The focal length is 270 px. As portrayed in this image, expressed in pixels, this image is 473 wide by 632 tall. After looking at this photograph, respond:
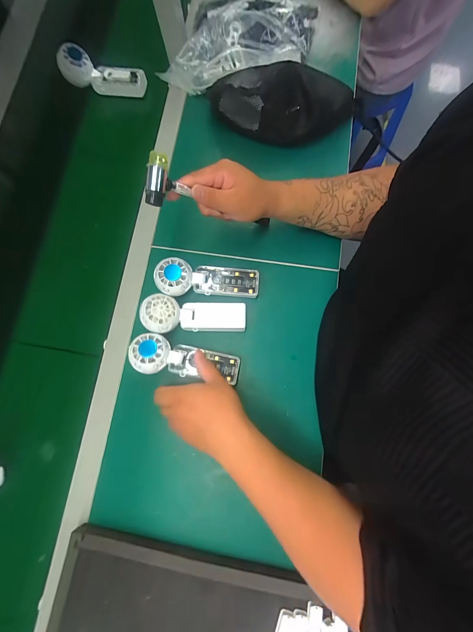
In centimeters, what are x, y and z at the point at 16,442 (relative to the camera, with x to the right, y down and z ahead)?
(-40.5, 23.3, 49.0)

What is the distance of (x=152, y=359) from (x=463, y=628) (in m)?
0.38

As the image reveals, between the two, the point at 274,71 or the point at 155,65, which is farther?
the point at 155,65

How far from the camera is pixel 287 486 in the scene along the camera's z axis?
11.66 inches

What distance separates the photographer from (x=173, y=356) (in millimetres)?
423

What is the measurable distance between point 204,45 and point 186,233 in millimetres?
361

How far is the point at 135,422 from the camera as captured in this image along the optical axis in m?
0.59

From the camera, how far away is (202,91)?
522 mm

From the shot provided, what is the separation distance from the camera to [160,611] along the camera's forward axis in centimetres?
37.9

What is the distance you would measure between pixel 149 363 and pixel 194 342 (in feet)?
0.27

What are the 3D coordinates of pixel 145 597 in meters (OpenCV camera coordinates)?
(-0.131, 0.403, 0.382)

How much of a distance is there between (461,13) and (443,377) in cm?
102.6

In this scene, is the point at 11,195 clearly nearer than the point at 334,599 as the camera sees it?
No

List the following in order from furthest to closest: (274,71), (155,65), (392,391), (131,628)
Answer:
(155,65)
(274,71)
(131,628)
(392,391)

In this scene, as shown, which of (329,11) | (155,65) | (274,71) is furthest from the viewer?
(155,65)

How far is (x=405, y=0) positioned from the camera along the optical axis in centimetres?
60.7

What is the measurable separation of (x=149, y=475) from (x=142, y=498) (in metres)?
0.04

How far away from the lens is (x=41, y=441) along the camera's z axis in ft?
1.67

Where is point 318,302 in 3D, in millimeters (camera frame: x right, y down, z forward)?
(144, -25, 469)

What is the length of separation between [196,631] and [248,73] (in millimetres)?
870

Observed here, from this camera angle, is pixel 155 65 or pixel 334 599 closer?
pixel 334 599

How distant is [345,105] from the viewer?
1.554 ft

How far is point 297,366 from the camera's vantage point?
44.9 cm
